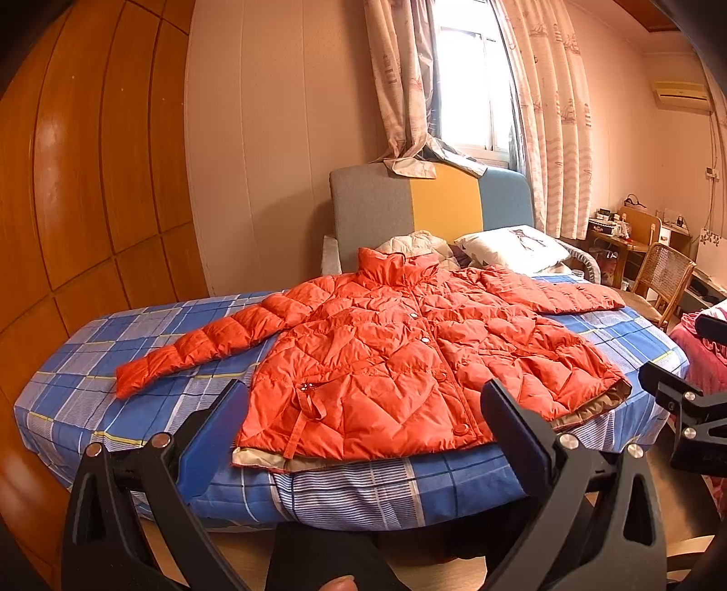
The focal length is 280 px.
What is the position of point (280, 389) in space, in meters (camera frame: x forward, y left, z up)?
(0.331, 0.102, -0.107)

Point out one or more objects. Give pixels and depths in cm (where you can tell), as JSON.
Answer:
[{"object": "orange quilted jacket", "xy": [409, 358], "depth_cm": 39.0}, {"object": "blue checked bed", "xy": [113, 409]}]

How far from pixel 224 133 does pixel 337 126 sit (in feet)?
2.256

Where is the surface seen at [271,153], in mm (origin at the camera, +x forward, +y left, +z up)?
(1405, 530, 879)

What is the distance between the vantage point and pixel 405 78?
1055 mm

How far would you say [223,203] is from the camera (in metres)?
1.506

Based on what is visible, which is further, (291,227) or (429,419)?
(291,227)

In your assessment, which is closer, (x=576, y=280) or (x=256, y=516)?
(x=256, y=516)

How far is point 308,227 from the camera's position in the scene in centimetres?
161.0

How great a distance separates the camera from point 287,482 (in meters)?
0.257

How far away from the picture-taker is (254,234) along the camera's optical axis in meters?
1.604

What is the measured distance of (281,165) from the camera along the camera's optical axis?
144.2 cm

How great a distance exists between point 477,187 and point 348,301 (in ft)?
3.697

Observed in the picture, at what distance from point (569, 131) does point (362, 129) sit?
1331 millimetres

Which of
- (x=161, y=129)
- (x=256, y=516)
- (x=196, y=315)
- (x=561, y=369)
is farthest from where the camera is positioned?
(x=161, y=129)

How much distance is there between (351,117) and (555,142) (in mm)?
1252

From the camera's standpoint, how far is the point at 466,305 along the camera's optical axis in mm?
537

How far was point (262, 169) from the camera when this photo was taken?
4.729 feet
